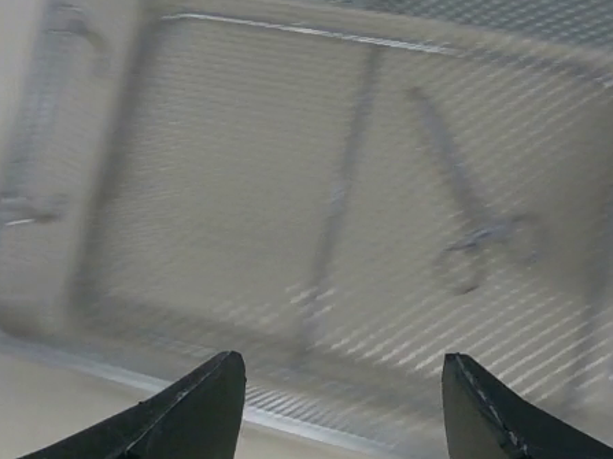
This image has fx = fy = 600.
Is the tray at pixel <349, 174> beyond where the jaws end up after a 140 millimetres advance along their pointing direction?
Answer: Yes.
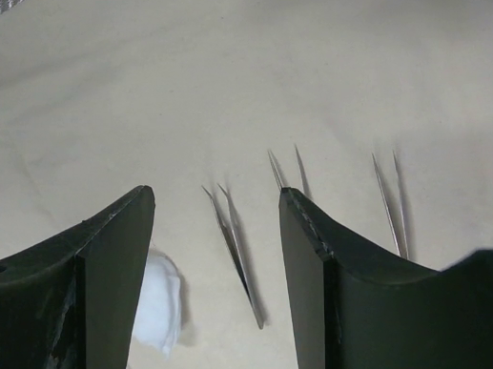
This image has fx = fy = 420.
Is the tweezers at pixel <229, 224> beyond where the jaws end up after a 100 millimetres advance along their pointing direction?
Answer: No.
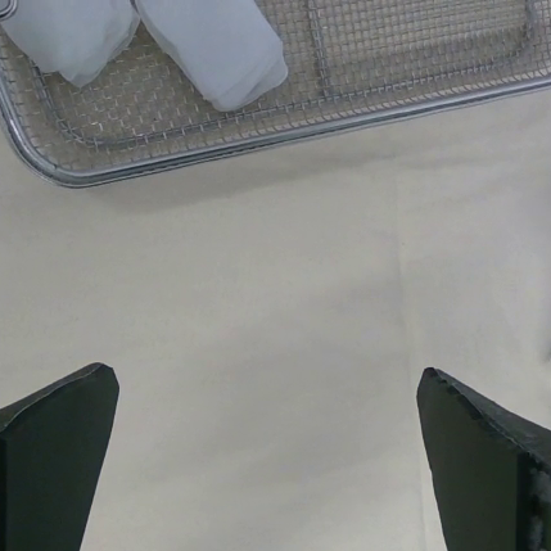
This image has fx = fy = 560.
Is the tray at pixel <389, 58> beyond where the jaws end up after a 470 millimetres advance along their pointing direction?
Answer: No.
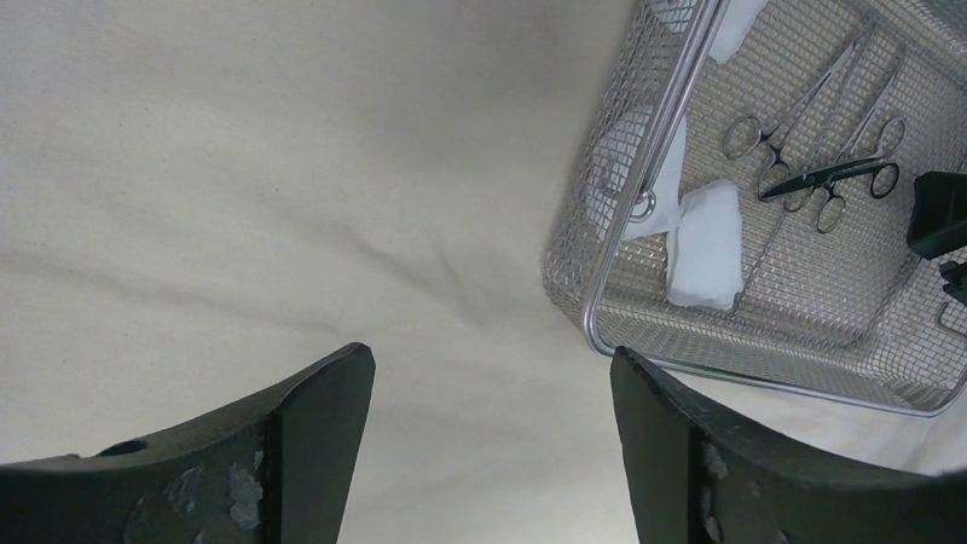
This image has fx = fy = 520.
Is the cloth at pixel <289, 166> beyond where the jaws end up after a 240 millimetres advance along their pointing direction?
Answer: No.
